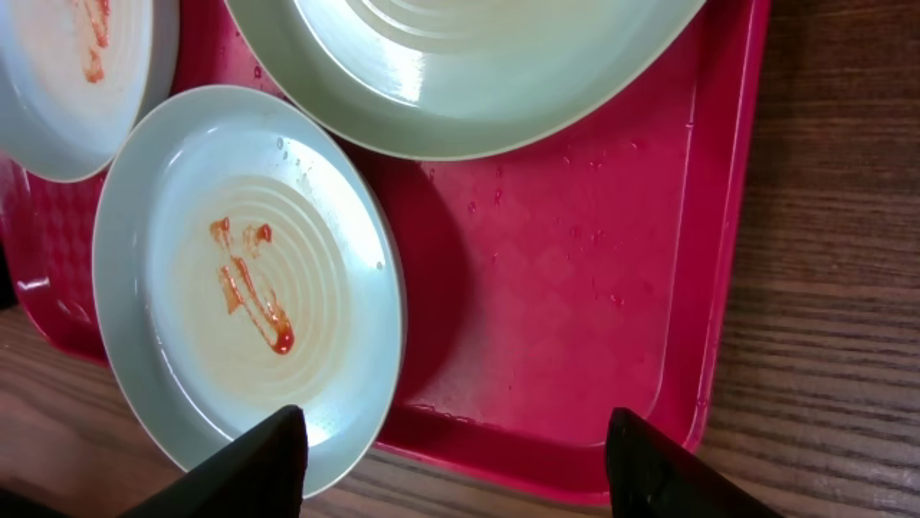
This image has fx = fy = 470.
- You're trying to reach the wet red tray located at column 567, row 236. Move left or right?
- Right.
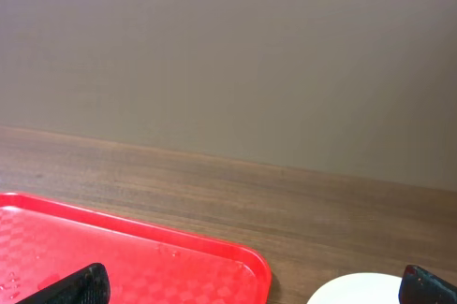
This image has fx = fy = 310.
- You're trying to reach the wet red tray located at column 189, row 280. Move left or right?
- Left.
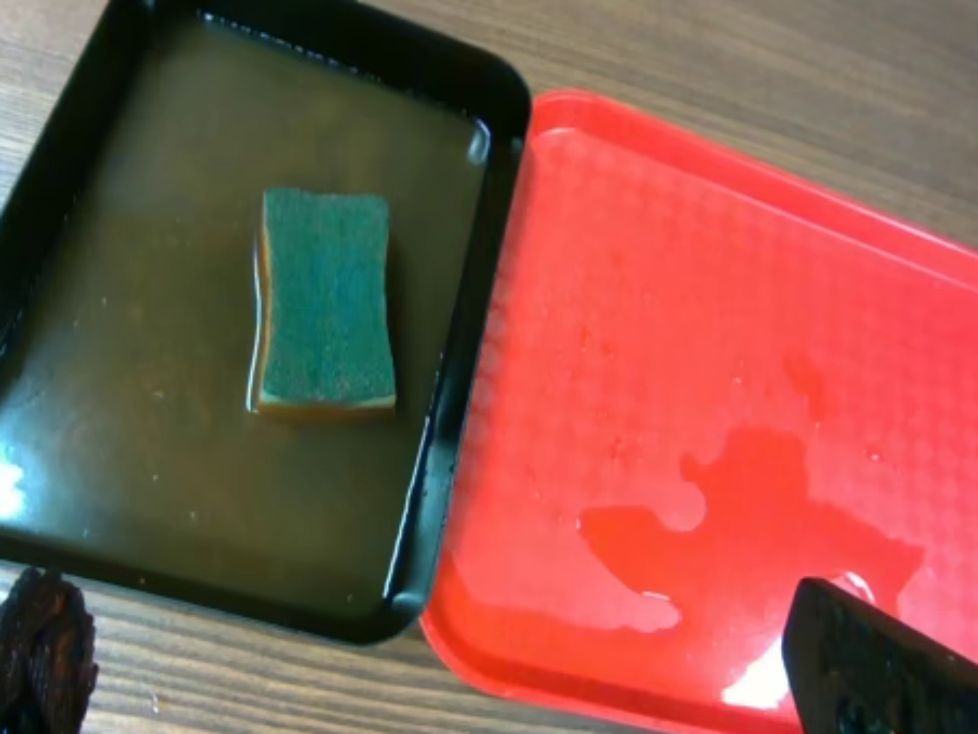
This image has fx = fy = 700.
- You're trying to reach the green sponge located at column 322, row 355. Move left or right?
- Left.
